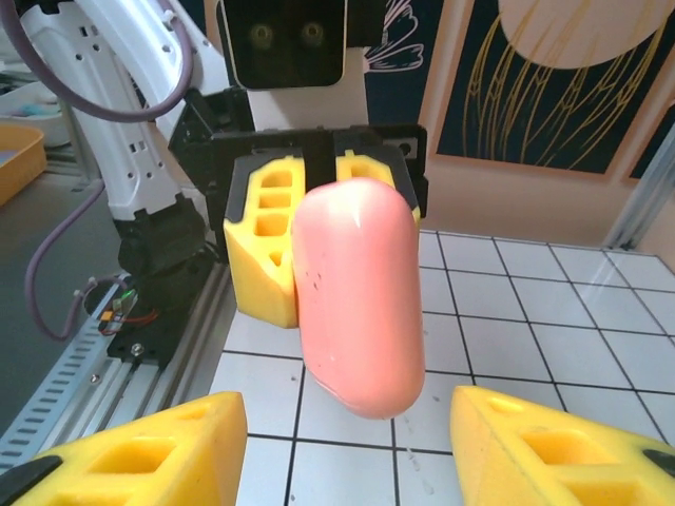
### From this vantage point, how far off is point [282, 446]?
~16.0 inches

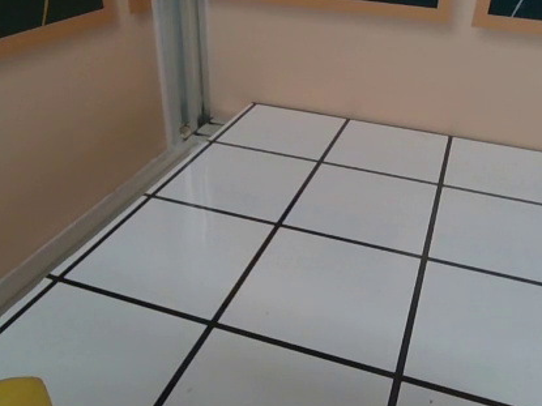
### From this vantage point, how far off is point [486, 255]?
~12.9 inches

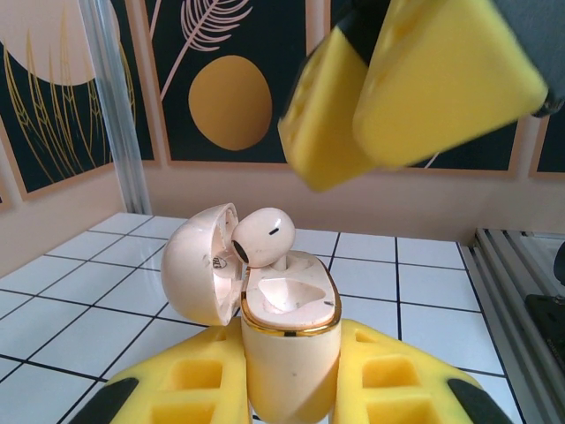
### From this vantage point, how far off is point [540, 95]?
~2.8 inches

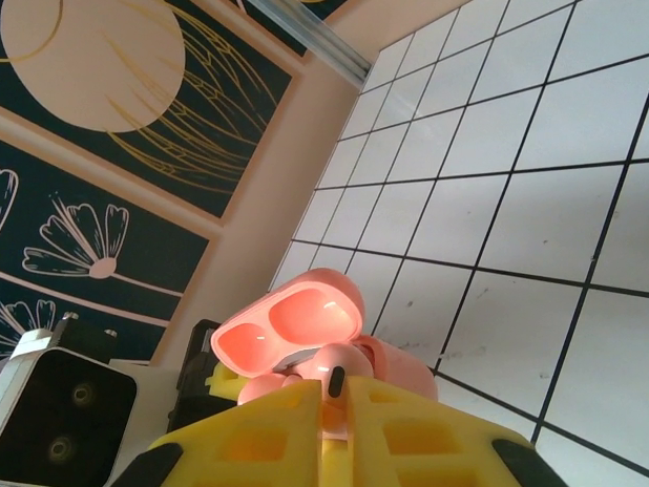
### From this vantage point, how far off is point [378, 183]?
~22.9 inches

